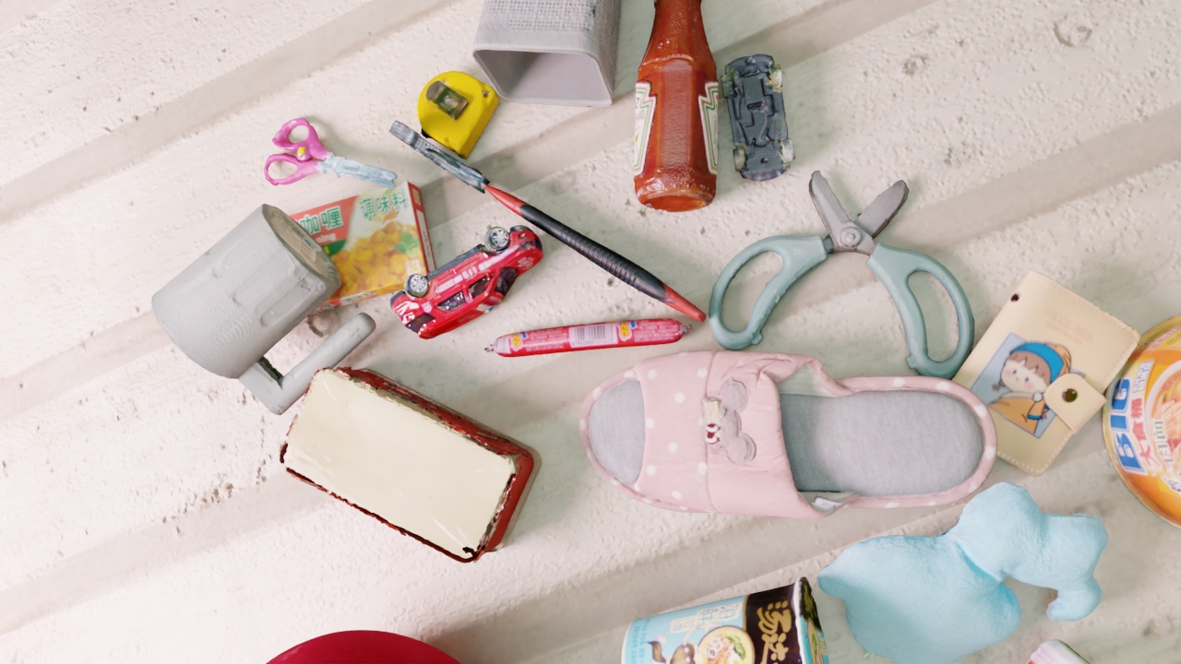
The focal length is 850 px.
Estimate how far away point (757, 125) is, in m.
0.59
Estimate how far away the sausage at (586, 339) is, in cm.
62.0
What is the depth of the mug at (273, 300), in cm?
61.6
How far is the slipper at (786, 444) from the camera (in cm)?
56.2
